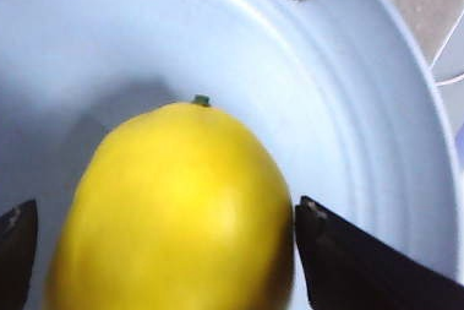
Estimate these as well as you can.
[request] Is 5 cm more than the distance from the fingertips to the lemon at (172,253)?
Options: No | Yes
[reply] Yes
